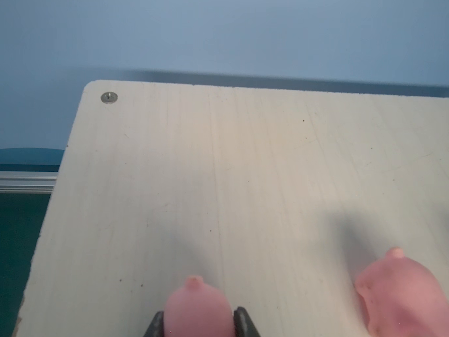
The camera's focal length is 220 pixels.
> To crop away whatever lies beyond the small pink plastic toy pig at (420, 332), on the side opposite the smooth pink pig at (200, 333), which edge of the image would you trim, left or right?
right
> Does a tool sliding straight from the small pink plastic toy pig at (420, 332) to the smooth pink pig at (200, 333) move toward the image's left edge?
yes
